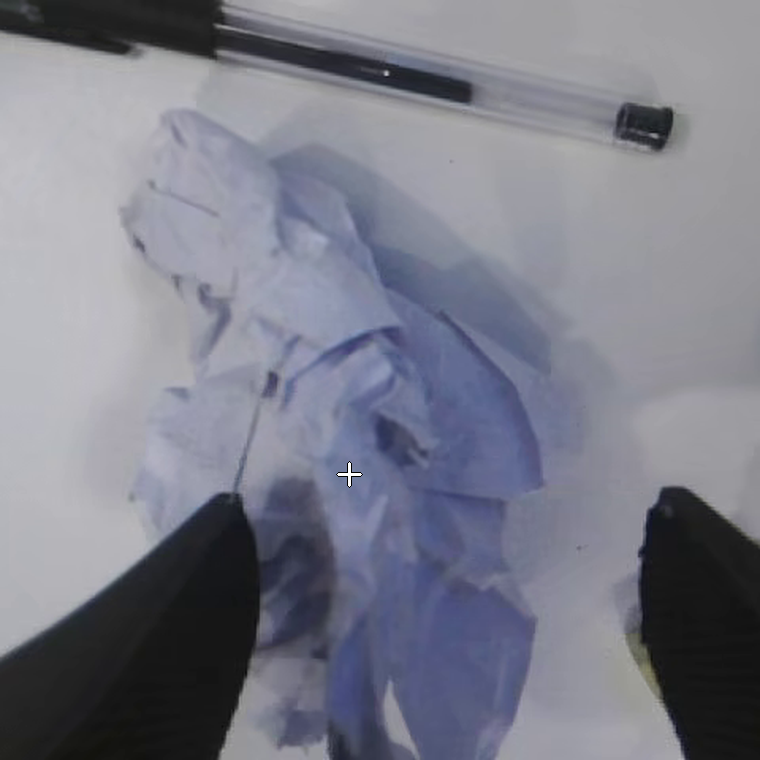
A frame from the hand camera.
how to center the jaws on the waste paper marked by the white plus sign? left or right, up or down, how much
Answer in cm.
left 1.3, up 1.7
